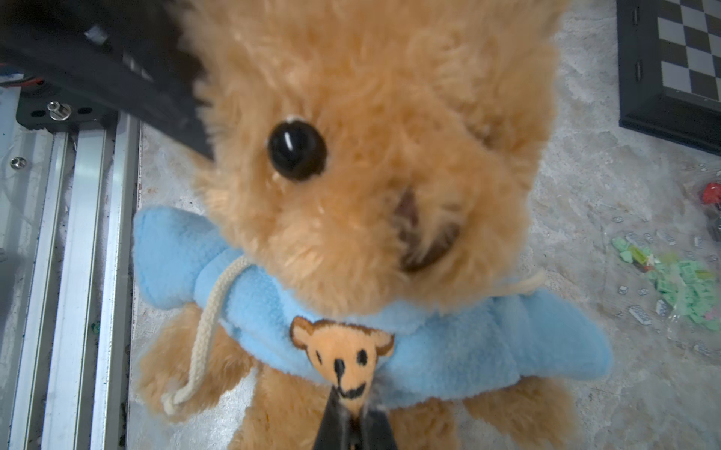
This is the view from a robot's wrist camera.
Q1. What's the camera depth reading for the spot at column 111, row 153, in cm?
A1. Depth: 22.4 centimetres.

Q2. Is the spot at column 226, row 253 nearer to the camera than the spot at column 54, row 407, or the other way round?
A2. Going with the spot at column 226, row 253.

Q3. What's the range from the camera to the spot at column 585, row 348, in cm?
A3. Close to 10.0 centimetres.

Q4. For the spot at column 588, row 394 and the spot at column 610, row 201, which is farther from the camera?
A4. It's the spot at column 610, row 201.

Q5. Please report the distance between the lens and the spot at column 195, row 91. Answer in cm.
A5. 6.1 centimetres from the camera.

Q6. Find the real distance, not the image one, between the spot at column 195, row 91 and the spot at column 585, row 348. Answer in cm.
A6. roughly 15.5 centimetres

